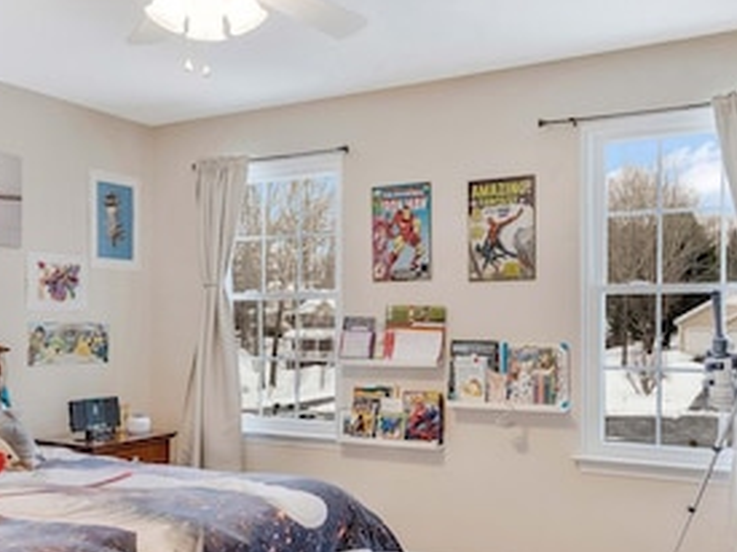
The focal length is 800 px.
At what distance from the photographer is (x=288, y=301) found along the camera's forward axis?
467cm

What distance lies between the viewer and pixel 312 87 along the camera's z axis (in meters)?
4.29

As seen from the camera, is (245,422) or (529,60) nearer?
(529,60)

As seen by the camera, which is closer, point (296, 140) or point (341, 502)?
point (341, 502)

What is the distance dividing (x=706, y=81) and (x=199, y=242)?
2.82 m

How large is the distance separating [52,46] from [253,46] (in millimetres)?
911

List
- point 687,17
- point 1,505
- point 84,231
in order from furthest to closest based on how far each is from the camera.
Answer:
point 84,231 → point 687,17 → point 1,505

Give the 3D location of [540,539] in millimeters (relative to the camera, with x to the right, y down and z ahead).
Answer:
(819, 1274, 3796)

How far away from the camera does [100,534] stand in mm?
2064

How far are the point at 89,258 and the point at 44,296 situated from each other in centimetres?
39

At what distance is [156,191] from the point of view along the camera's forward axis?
5.05 metres

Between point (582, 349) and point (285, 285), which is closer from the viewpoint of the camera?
point (582, 349)

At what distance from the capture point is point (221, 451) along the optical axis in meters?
4.53

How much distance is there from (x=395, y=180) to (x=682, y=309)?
5.11 feet

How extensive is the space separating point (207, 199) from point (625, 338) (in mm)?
2480

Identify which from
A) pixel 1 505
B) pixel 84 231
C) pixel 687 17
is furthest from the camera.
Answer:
pixel 84 231

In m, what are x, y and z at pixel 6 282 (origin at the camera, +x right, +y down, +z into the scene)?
(-1.89, 0.04, 4.11)

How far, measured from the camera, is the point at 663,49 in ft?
12.1

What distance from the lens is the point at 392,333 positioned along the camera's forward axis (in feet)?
13.8

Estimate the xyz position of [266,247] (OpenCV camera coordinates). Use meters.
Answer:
(-0.61, -0.16, 4.76)

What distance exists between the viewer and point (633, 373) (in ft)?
12.3

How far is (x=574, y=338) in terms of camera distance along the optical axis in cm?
380

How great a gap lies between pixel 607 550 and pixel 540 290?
1246mm
